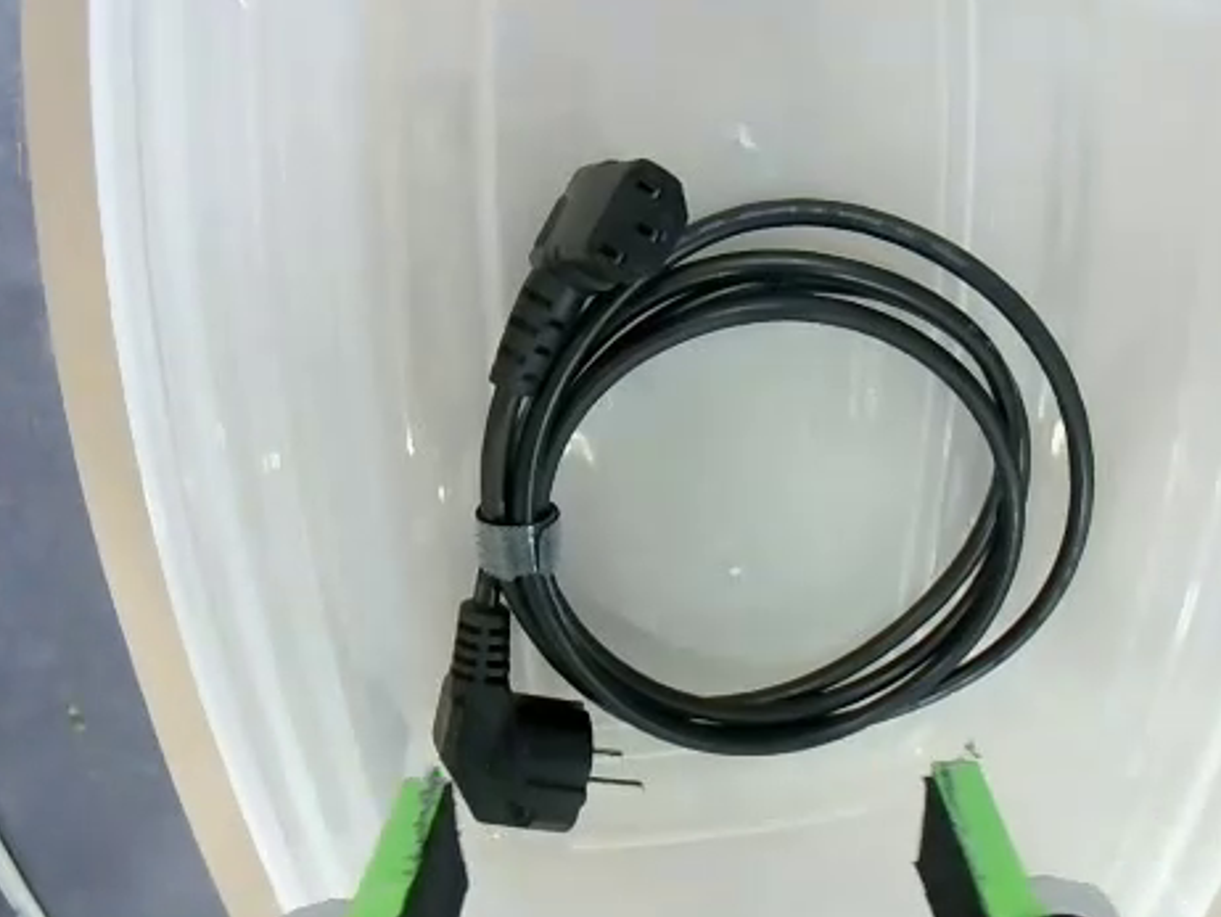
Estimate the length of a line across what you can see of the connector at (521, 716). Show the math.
Actual size ≈ 3.8 cm
Endpoints: (440, 707), (589, 725)
Size in the image = sqrt((589 - 440)^2 + (725 - 707)^2) = 150 px
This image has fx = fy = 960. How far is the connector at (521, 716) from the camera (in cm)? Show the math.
Distance = focal length * actual size / size in the image = 960 * 3.8 / 150 = 24.3 cm
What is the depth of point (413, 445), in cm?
22.5
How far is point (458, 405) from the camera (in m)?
0.223
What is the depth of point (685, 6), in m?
0.192
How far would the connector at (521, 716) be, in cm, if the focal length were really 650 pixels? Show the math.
Distance = focal length * actual size / size in the image = 650 * 3.8 / 150 = 16.5 cm
